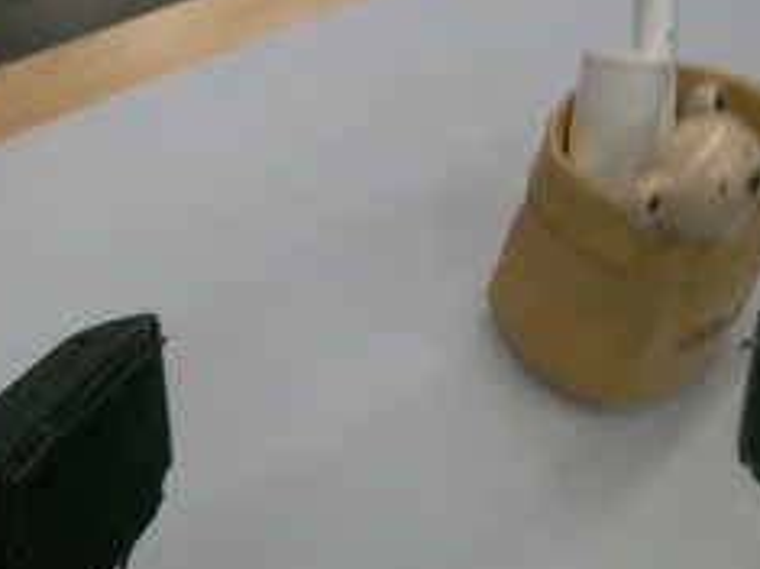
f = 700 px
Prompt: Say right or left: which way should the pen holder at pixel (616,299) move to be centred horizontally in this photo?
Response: Left

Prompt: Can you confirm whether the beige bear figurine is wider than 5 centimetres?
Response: No

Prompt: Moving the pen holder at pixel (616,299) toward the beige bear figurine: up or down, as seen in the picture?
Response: Up

